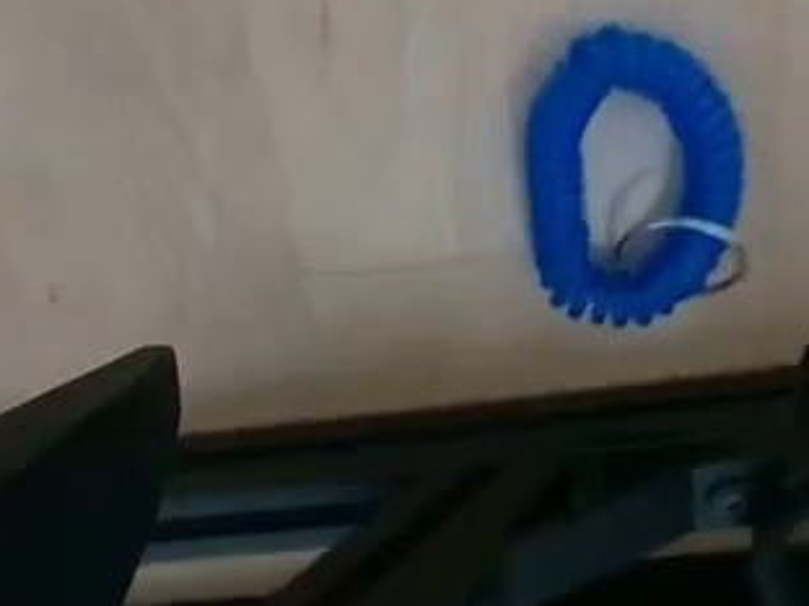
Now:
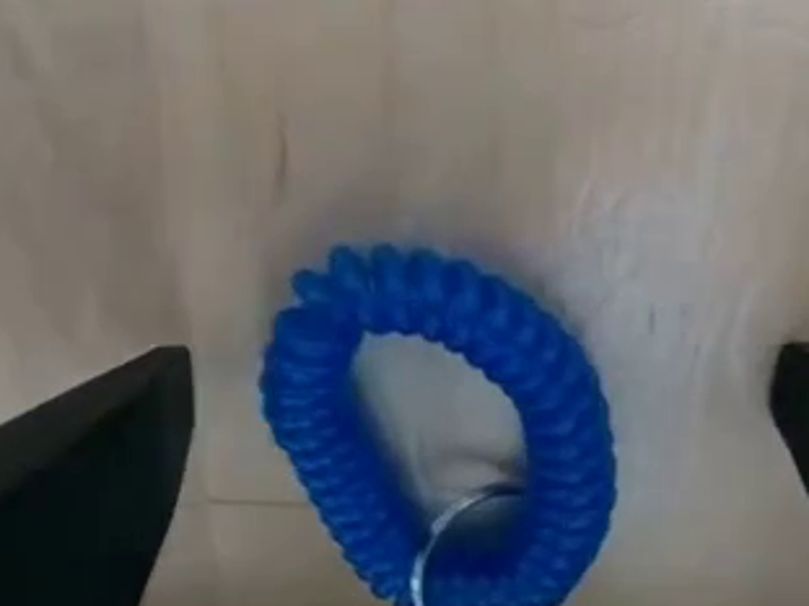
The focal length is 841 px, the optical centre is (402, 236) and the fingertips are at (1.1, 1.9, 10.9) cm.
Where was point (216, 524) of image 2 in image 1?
[312, 292]
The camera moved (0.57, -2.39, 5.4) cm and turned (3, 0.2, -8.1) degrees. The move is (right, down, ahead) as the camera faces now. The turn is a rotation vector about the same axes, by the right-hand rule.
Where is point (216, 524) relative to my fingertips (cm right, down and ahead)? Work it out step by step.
Match in image 1: (312, 292)
Lens distortion: small
Without the rotation = (312, 292) rotated by (-3, -0.2, 8.1) degrees = (298, 323)
Parallax in y = 323 - 524 = -201 px
Pixels from centre = 323 - 236 = 87 px
Depth = (focal length * move down - pixels from centre * move ahead) / parallax = (841 * (-2.39) - 87 * 5.4) / (-201) = (-2009.99 - 469.8) / (-201) = -2479.79 / (-201) = 12.3 cm
Right of the camera = (x - centre x) * depth / focal length = (216 - 402) * 12.3 / 841 = -2.7 cm
Down from the camera = (y - centre y) * depth / focal length = (524 - 236) * 12.3 / 841 = 4.2 cm
Offset = (right, down, depth) - fingertips = (-2.7, 4.2, 12.3) - (1.1, 1.9, 10.9) = (-3.8, 2.3, 1.4) cm
Between the fingers? no
